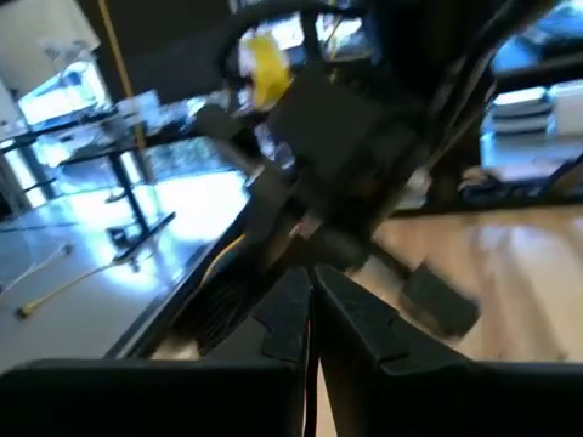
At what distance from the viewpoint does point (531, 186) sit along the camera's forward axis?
602 millimetres

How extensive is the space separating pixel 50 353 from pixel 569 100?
3.440m

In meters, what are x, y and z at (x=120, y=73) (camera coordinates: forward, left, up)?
(3.381, 1.509, 1.282)

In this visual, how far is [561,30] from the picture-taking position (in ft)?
3.016

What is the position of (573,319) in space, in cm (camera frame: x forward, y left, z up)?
(39.7, -27.5, -9.9)

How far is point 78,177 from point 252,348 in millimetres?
4571

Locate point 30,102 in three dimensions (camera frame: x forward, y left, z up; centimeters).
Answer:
(375.6, 260.4, 116.0)

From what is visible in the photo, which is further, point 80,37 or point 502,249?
point 80,37

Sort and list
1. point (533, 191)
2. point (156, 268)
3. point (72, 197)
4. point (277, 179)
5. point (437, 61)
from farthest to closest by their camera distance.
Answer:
1. point (72, 197)
2. point (156, 268)
3. point (533, 191)
4. point (277, 179)
5. point (437, 61)

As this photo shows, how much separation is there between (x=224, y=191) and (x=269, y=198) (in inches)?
137.77

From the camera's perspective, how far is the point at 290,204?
206 millimetres

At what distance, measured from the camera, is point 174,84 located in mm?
3301

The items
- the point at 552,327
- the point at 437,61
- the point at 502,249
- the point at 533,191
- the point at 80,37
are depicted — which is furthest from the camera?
the point at 80,37

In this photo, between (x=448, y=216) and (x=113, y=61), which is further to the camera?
(x=113, y=61)

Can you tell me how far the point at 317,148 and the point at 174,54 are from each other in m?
3.474

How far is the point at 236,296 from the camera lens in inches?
8.16

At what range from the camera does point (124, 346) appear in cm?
185.5

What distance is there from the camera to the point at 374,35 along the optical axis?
0.597ft

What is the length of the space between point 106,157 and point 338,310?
8.298 ft

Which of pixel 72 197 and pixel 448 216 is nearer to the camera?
pixel 448 216

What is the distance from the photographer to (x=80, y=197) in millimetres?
4081

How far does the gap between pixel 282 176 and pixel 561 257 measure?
0.427 m

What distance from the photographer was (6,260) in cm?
328.8
